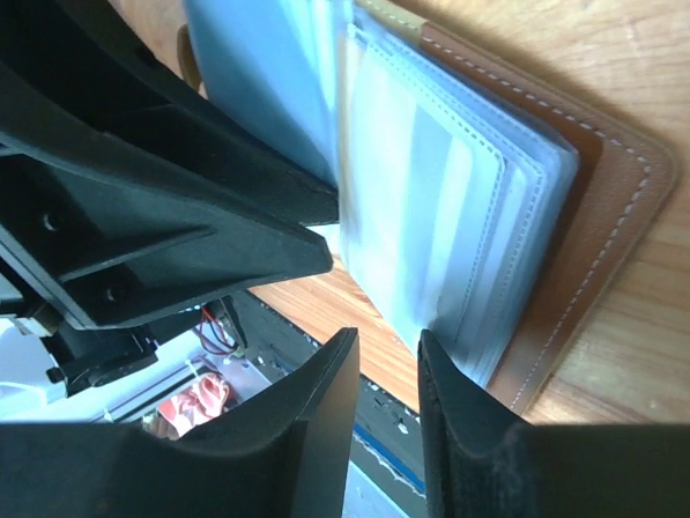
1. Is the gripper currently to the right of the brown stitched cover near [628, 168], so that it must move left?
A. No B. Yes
A
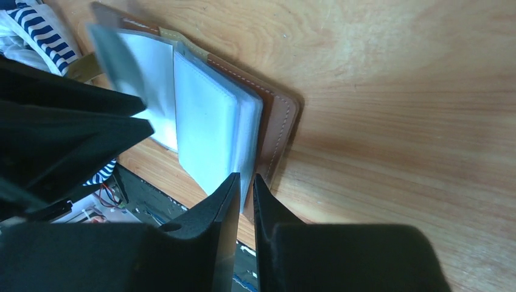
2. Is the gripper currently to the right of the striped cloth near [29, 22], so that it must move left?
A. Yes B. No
A
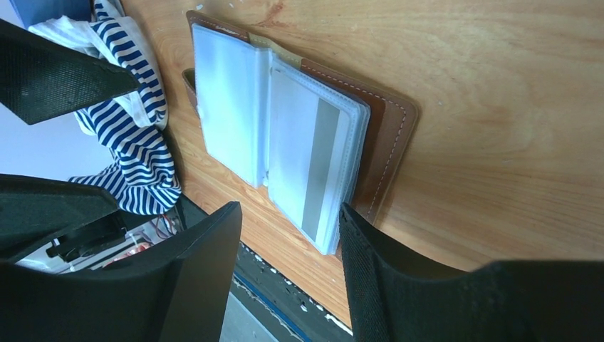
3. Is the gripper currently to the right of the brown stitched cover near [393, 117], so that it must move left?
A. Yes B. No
B
